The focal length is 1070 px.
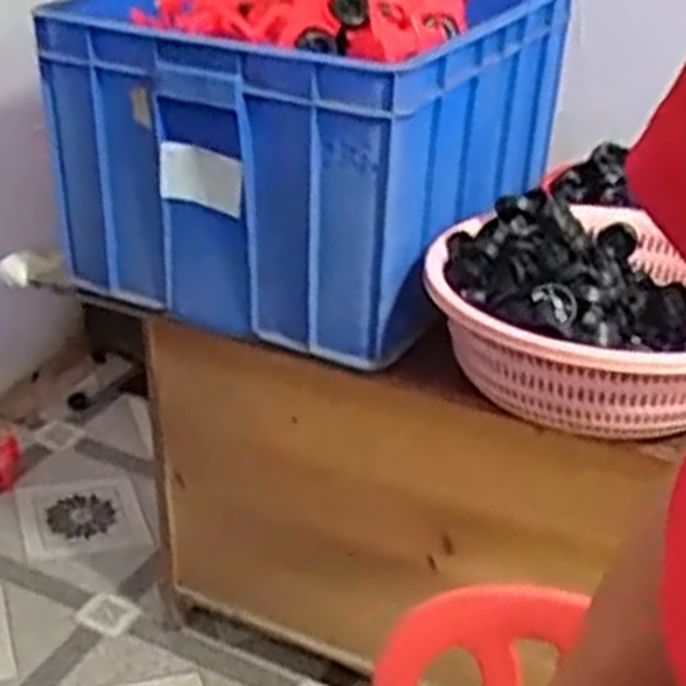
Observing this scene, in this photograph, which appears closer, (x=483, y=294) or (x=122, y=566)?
(x=483, y=294)

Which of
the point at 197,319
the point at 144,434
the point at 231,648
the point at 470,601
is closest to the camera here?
the point at 470,601

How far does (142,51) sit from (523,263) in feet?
1.598

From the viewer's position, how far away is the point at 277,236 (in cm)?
123.5

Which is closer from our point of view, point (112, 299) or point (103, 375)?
point (112, 299)

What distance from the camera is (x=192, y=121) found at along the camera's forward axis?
1.211m

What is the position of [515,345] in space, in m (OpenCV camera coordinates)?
(0.173, 0.003, 1.083)

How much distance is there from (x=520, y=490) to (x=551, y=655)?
397 millimetres

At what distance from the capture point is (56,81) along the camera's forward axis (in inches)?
49.52

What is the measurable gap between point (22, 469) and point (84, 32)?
3.535 feet

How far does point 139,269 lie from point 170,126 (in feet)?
0.673

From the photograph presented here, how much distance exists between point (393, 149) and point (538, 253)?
0.201m

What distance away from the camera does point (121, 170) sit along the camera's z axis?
1298mm

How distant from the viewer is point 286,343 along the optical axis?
1290 mm

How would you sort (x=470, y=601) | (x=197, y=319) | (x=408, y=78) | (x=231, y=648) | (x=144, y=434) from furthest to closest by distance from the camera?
(x=144, y=434) → (x=231, y=648) → (x=197, y=319) → (x=408, y=78) → (x=470, y=601)

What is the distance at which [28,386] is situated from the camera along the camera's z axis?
227.0 cm

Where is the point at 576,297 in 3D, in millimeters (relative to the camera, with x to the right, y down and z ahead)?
(245, -47, 1138)

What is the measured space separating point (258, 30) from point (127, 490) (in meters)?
1.070

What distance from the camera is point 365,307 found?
123.8 centimetres

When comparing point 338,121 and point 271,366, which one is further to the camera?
point 271,366

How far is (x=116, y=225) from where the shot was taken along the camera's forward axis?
1.330 meters

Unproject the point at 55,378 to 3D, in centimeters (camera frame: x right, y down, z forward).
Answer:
(-62.4, 7.7, 230.3)

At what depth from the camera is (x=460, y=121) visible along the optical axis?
4.217 feet
